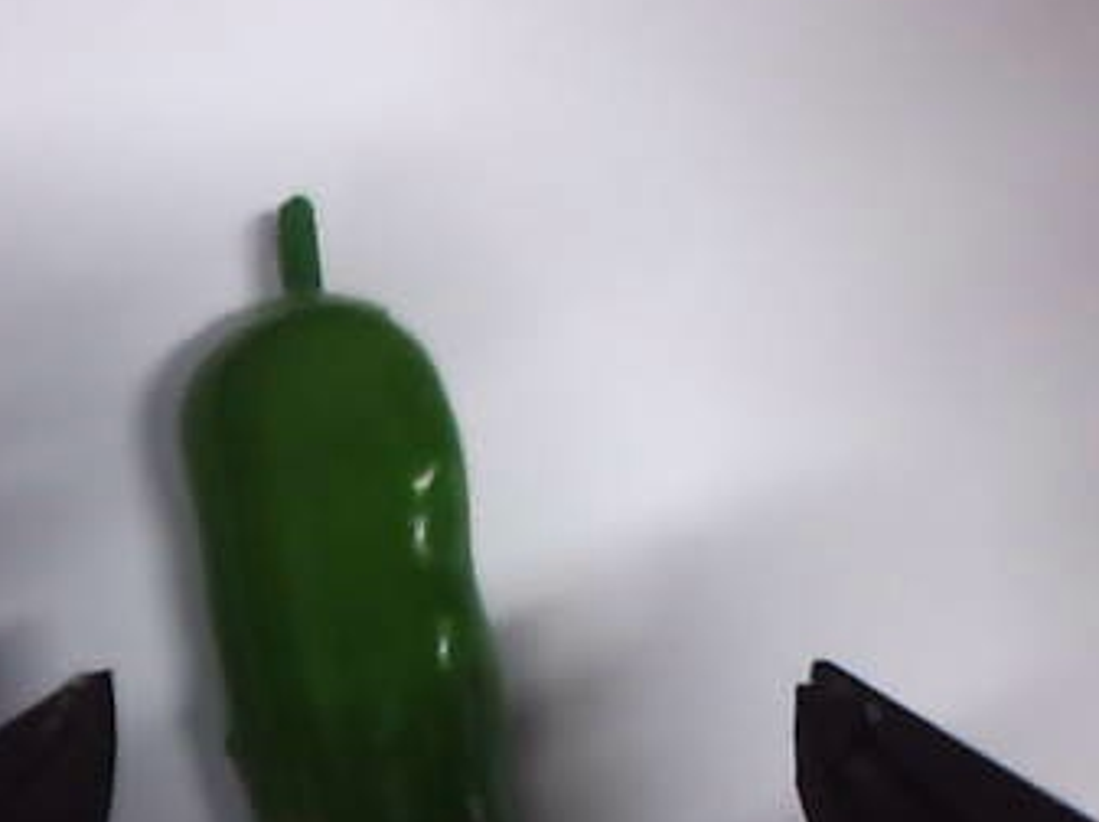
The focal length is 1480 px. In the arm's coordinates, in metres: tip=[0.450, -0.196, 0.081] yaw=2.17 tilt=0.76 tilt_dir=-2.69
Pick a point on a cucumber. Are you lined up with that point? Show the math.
Cucumber: pixel (360, 683)
Spot straight below the gripper: (420, 777)
Gap right in the image ≈ -0.006 m
Gap up in the image ≈ 0.010 m
Image right, in the arm's axes = (cos(yaw), sin(yaw)) = (cos(2.17), sin(2.17)) = (-0.564, 0.826)
Image up, in the arm's axes = (-sin(yaw), cos(yaw)) = (-0.826, -0.564)
Move = gap right × image right + gap up × image up = -0.006 × (-0.564, 0.826) + 0.010 × (-0.826, -0.564) = (-0.005, -0.011) m
Goal = tip + move = (0.450, -0.196) + (-0.005, -0.011) = (0.445, -0.207) m
Length of the move = √((-0.005)² + (-0.011)²) = 0.012 m
Lined up (within 0.02 m)? 0.012 < 0.02, so yes
